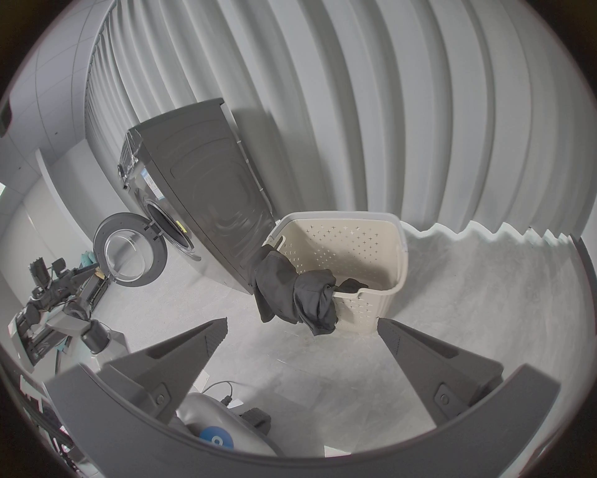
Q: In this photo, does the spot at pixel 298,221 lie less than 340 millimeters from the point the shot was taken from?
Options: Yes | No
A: No
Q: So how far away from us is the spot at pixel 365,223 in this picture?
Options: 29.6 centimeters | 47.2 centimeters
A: 47.2 centimeters
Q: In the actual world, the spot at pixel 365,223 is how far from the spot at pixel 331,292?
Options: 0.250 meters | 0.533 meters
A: 0.250 meters
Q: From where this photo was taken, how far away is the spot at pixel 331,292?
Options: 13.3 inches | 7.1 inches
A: 13.3 inches
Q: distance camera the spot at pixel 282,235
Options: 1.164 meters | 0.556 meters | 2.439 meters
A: 0.556 meters
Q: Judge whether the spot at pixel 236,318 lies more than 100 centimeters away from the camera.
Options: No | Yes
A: No
